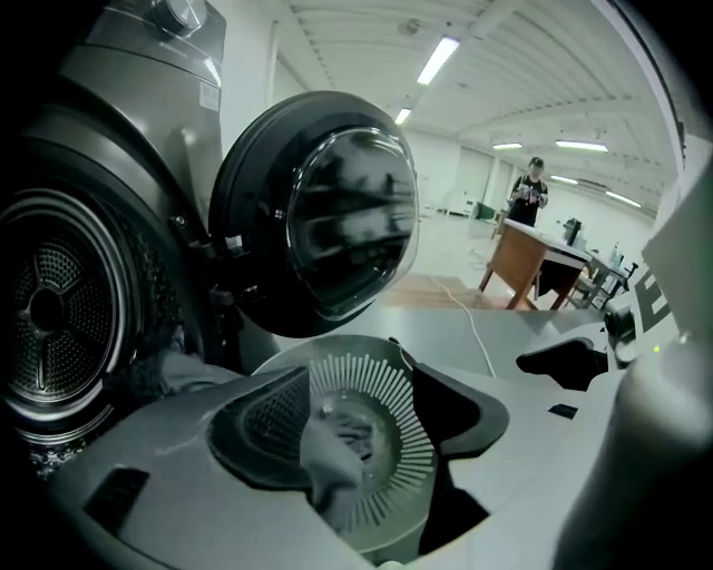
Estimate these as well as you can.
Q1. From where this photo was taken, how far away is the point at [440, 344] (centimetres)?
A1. 63 centimetres

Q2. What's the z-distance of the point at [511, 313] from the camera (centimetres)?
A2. 80 centimetres

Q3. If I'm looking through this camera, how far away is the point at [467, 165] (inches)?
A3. 171 inches

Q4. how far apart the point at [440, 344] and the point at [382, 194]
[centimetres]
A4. 61 centimetres

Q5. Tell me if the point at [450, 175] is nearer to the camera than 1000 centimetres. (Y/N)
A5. Y

